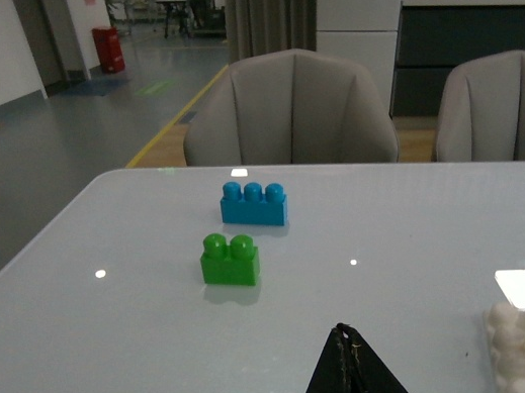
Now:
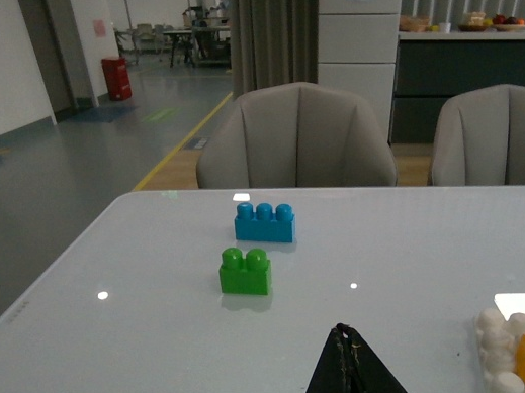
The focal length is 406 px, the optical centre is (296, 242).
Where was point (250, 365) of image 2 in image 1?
[232, 367]
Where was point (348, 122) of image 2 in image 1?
[347, 93]
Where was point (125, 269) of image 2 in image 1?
[101, 256]
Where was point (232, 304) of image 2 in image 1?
[215, 296]
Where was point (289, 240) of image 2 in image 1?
[281, 224]
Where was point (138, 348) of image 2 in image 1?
[109, 347]
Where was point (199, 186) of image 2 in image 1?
[188, 163]
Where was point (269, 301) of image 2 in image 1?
[257, 292]
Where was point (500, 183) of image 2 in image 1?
[509, 158]
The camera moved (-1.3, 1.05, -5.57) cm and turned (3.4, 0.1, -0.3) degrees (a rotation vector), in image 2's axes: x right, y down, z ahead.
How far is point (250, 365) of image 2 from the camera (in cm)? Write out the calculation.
In image 1: (232, 367)
Lens distortion: small
With the camera's turn undone = (232, 367) rotated by (-3.4, -0.1, 0.3) degrees = (229, 394)
Shift in y = 394 - 365 = 29 px
Pixels from centre = 394 - 242 = 152 px
Depth = (focal length * move down - pixels from centre * move ahead) / shift = (406 * 1.05 - 152 * (-5.57)) / 29 = (426.3 - (-846.64)) / 29 = 1272.94 / 29 = 43.9 cm
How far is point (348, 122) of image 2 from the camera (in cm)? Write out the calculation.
In image 1: (347, 93)
Lens distortion: small
With the camera's turn undone = (347, 93) rotated by (-3.4, -0.1, 0.3) degrees = (346, 120)
Shift in x = 346 - 348 = -2 px, too small to triangulate
Estimated depth ~ 98.3 cm
